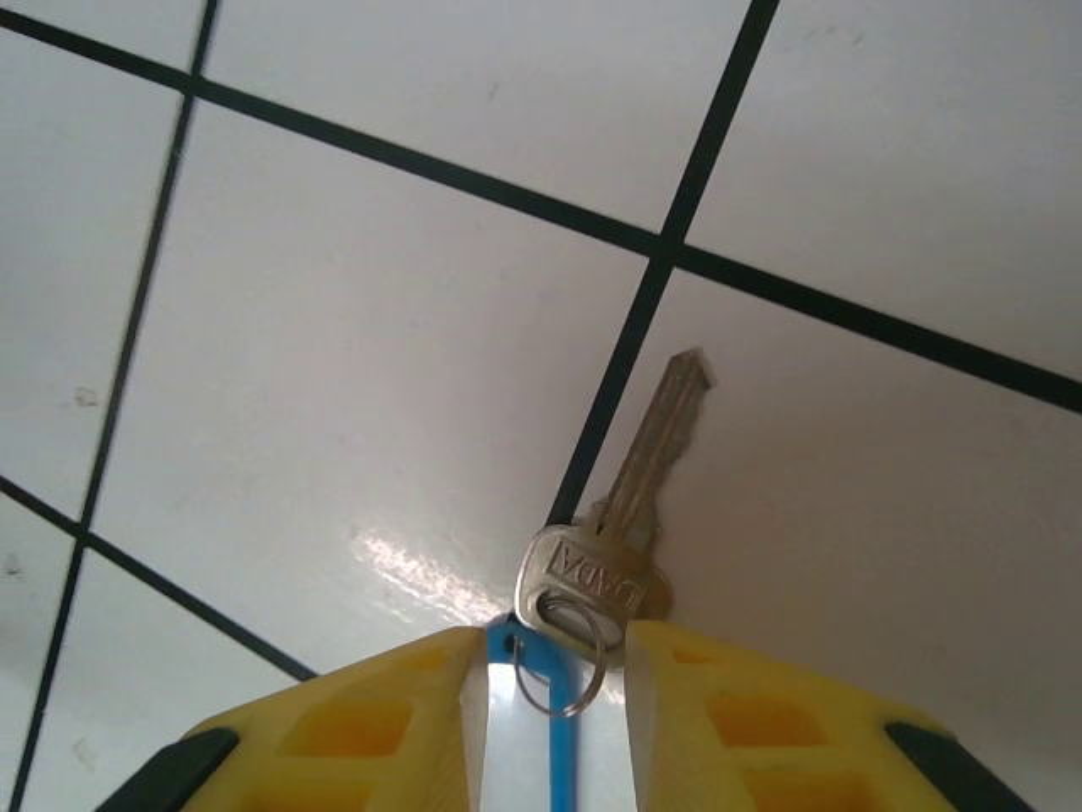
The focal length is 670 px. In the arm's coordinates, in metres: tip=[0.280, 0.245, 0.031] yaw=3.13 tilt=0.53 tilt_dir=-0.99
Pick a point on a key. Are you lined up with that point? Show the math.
Key: at (626, 504)
Where the gripper would land: (590, 616)
Offset right in the picture ≈ 0.007 m
Offset up in the picture ≈ 0.018 m
Picture right, in the arm's axes = (cos(yaw), sin(yaw)) = (cos(3.13), sin(3.13)) = (-1.000, 0.012)
Picture up, in the arm's axes = (-sin(yaw), cos(yaw)) = (-0.012, -1.000)
Move = offset right × picture right + offset up × picture up = 0.007 × (-1.000, 0.012) + 0.018 × (-0.012, -1.000) = (-0.007, -0.018) m
New position = tip + move = (0.280, 0.245) + (-0.007, -0.018) = (0.273, 0.227) m
Length of the move = √((-0.007)² + (-0.018)²) = 0.019 m
Lined up (within 0.02 m)? 0.019 < 0.02, so yes
